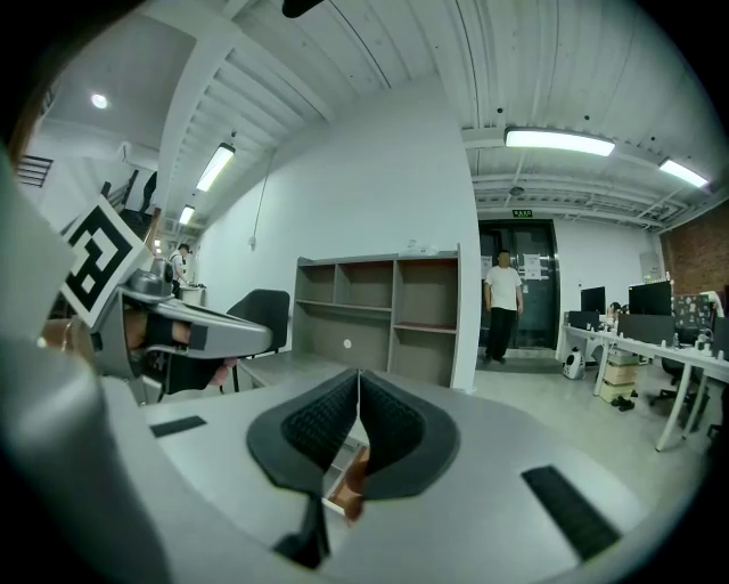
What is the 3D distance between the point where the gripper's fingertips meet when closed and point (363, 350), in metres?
0.831

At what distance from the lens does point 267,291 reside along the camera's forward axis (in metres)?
0.936

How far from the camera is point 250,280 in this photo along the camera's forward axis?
1.616 metres

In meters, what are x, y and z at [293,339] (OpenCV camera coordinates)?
(-0.430, 0.316, 0.989)

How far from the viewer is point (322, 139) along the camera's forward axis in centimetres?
123.5

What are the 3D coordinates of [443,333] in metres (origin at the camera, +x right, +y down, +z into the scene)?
(0.354, 0.200, 0.697)

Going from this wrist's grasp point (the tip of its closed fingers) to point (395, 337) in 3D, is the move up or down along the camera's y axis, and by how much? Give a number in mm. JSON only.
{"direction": "down", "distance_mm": 161}

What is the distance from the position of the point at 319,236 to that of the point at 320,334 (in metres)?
0.651

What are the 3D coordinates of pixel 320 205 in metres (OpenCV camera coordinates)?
(-0.305, -0.590, 1.143)

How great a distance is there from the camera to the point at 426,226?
0.768 metres

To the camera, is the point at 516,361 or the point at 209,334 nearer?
the point at 209,334

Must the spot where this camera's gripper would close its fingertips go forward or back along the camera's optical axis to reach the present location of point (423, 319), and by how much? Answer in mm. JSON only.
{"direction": "forward", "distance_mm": 640}

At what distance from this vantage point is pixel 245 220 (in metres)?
1.840

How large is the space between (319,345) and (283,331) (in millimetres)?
291

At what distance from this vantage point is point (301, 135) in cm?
144.6

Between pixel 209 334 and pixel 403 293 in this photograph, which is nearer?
pixel 209 334

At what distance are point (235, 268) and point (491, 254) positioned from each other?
4136 millimetres

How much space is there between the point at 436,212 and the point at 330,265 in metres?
0.605

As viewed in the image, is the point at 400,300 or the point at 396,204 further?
the point at 396,204

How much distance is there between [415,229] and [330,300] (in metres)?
0.615

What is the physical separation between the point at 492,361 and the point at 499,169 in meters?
2.932

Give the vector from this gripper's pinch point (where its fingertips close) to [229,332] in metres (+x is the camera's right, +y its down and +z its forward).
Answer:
(-0.098, -0.018, 0.006)

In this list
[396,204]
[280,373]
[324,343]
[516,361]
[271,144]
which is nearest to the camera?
[280,373]

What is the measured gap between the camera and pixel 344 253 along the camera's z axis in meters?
0.999

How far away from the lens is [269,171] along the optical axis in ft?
5.486

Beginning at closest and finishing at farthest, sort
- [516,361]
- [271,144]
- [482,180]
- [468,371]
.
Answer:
[468,371] → [271,144] → [482,180] → [516,361]

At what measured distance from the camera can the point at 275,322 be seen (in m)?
1.023
